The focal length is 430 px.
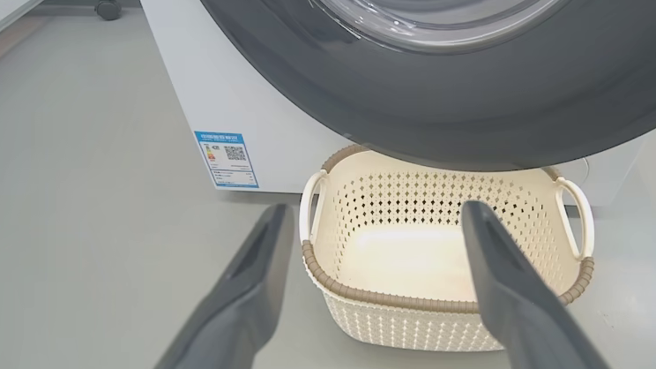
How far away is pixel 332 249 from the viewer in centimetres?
50.9

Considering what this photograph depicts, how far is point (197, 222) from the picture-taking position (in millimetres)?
643

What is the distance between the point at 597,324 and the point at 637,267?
0.115m

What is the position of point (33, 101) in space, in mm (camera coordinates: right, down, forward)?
(-573, -164, 882)

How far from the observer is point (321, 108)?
416 mm

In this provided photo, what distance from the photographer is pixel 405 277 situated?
544mm

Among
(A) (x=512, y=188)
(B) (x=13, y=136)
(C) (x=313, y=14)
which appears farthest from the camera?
(B) (x=13, y=136)

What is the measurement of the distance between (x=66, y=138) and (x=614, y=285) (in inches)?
35.18

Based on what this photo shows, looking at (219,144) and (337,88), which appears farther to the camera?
(219,144)

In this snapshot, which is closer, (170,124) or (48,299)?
(48,299)

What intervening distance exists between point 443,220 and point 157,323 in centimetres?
38.0

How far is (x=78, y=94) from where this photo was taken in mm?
889

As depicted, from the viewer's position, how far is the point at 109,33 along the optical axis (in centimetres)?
106.6

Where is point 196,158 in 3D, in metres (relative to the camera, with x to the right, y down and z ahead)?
(-0.216, -0.044, 0.739)

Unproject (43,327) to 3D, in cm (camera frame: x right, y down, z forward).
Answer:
(-33.6, 17.0, 54.4)

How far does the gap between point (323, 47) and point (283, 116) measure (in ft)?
0.475

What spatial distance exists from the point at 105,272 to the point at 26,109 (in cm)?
46.8

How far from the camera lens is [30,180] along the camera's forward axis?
72.6 centimetres

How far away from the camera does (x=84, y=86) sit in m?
0.911

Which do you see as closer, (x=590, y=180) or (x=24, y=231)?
(x=590, y=180)

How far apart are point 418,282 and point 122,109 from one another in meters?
0.647

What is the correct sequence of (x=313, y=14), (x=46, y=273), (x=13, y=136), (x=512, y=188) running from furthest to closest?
(x=13, y=136) → (x=46, y=273) → (x=512, y=188) → (x=313, y=14)

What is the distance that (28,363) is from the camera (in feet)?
1.684
